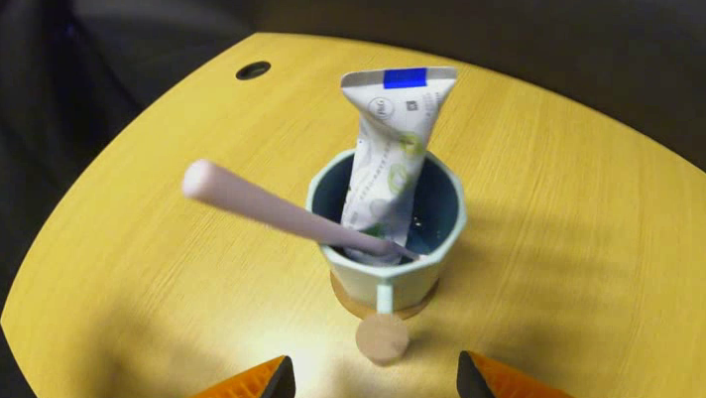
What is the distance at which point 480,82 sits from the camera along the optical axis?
0.394 metres

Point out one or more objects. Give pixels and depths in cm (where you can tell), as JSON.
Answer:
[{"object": "yellow desktop", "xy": [157, 263], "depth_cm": 31.4}, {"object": "pink toothbrush", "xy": [267, 206]}, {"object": "pale green cup", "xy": [390, 276]}, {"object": "white toothpaste tube", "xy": [390, 144]}, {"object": "brown coaster", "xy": [346, 300]}]

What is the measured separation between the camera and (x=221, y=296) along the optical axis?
273mm

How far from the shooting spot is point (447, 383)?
0.655ft

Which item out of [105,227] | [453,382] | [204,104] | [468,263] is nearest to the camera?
[453,382]

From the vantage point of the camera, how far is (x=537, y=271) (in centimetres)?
24.2

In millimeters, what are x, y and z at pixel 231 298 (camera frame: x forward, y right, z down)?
(270, -115, 102)

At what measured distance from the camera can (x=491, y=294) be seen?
23.7cm

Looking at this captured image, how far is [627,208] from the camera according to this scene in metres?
0.266

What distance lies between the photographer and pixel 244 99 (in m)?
0.454

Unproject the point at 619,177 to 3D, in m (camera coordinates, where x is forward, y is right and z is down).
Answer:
(0.291, 0.323, -0.042)

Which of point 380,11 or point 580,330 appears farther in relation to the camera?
point 380,11

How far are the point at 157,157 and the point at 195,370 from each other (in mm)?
351

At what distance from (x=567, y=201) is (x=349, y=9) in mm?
400

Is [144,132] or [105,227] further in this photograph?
[144,132]

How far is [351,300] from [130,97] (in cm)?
76.4

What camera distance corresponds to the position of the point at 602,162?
0.305 meters

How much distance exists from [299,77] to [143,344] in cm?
45.7
